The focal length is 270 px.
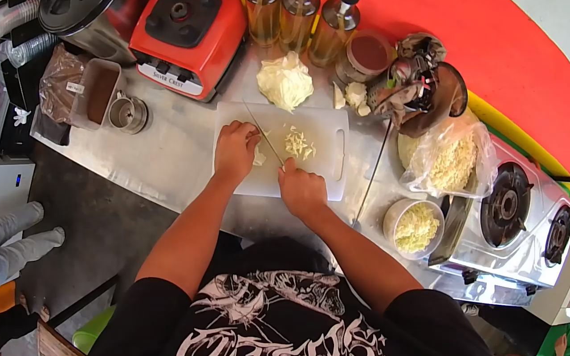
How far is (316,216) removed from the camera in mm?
517

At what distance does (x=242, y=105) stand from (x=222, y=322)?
1.532 ft

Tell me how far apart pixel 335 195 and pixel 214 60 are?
15.60 inches

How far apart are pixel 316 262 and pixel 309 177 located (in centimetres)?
19.7

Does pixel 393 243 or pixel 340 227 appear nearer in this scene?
pixel 340 227

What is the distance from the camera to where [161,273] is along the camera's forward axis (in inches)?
12.43

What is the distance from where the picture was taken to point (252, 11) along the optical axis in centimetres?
43.7

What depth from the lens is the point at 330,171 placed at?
61.9 cm

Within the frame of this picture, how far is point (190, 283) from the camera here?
336 mm

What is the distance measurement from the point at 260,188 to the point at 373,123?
1.210 ft

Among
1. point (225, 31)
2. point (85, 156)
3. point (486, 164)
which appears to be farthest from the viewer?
point (85, 156)

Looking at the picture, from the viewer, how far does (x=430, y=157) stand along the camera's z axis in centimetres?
48.6

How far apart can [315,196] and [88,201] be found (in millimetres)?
1548

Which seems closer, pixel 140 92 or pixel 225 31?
pixel 225 31

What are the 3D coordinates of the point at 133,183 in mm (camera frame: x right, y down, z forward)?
(-387, 22, 628)

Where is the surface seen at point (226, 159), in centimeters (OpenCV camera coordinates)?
(-11.1, -3.5, 51.0)

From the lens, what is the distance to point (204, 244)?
1.303 ft

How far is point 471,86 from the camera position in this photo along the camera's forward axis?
49.3 centimetres

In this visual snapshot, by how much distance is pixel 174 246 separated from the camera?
35.0 cm

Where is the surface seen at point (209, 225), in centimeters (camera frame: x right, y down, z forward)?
(-12.0, 7.7, 42.2)

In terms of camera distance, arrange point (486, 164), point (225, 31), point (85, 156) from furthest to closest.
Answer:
point (85, 156) > point (486, 164) > point (225, 31)

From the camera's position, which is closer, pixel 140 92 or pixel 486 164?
pixel 486 164

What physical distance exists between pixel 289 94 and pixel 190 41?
0.743 ft
